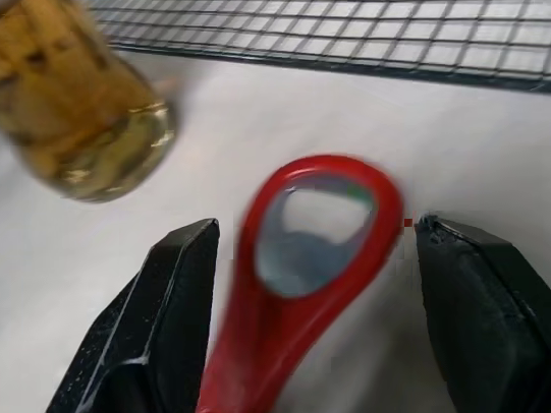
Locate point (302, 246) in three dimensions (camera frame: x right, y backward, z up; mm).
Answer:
(8, -113, -11)

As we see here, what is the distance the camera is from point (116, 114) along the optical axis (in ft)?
0.473

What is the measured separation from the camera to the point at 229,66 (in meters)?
0.175

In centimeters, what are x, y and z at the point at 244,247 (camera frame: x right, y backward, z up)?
(-0.9, -12.0, -1.2)

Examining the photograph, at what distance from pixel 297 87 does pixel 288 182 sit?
4.5 centimetres

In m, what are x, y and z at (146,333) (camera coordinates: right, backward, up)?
(-0.020, -0.062, -0.019)

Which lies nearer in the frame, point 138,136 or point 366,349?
point 366,349

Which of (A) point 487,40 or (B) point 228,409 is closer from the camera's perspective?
(B) point 228,409

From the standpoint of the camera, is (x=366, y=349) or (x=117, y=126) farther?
(x=117, y=126)

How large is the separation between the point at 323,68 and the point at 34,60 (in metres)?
0.098

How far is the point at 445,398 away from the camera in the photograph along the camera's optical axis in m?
0.083

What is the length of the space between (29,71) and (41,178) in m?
0.043

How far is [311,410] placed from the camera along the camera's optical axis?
91mm

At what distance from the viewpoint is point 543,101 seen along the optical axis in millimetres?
113

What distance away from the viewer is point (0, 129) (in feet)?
0.440

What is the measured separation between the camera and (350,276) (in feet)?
0.338

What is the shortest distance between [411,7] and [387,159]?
3.01 inches

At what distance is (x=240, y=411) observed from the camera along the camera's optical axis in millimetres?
94

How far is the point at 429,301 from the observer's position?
0.303 feet

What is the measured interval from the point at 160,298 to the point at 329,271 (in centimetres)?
5.1

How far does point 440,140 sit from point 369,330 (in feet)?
0.194
